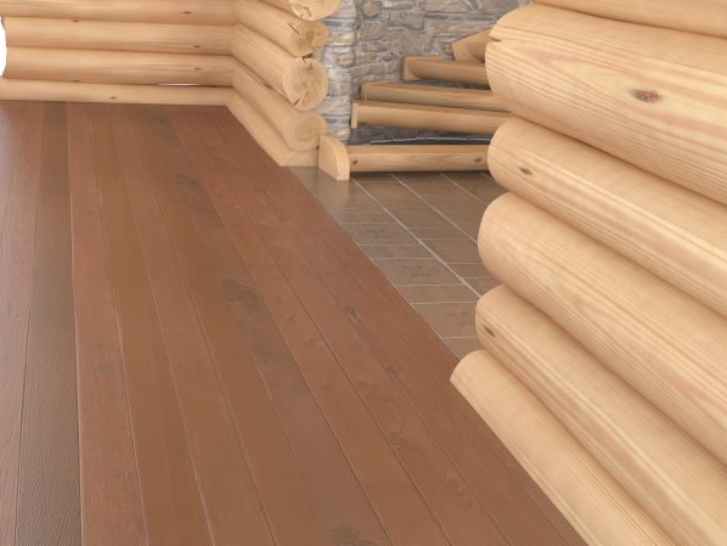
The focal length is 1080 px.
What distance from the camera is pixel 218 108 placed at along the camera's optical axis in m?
11.5

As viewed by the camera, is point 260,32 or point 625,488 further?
point 260,32

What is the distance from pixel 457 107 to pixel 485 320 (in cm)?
540

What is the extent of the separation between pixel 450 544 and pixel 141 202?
4.62 meters

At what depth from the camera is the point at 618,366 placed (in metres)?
3.43

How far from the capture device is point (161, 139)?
9702 millimetres

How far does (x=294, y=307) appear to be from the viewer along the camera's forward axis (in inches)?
221

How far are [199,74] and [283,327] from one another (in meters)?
6.81

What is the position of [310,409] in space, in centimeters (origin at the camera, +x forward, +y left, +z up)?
(442, 22, -56)

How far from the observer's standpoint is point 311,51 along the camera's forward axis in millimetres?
8682

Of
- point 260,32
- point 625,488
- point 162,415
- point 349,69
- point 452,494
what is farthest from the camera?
point 260,32

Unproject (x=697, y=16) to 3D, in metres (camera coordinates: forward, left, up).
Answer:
(3.24, -1.00, 0.77)

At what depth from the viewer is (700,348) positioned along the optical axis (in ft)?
9.96

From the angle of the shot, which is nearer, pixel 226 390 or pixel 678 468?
pixel 678 468

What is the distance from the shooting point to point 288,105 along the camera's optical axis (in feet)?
30.2

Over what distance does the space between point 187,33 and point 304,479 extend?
27.6 feet

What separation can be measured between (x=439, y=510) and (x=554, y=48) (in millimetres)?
1688

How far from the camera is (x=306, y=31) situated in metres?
8.64

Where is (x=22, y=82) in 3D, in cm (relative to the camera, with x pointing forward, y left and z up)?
(1121, 348, 194)

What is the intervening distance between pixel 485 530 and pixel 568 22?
1.84 m

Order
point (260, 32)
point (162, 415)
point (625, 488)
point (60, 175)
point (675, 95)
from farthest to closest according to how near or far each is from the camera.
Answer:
point (260, 32) > point (60, 175) > point (162, 415) > point (625, 488) > point (675, 95)

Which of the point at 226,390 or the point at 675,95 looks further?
the point at 226,390

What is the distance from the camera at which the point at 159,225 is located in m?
6.96
